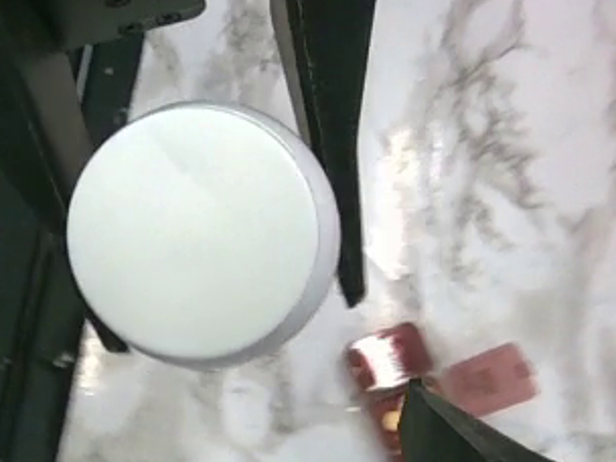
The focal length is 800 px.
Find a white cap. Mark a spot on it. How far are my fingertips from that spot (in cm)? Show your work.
Where the fingertips would meet: pixel (171, 415), depth ≈ 14.9 cm
White cap: pixel (205, 213), depth ≈ 11.9 cm
Forward = object depth - fingertip depth = 11.9 - 14.9 = -3.0 cm
Right of the fingertips ≈ 0.6 cm
Down from the fingertips ≈ -3.4 cm
Straight-line distance = sqrt(forward^2 + right^2 + down^2) = sqrt((-3.0)^2 + 0.6^2 + (-3.4)^2) = 4.6 cm
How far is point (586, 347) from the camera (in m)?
0.41
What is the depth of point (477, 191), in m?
0.43
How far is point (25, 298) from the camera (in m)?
0.44
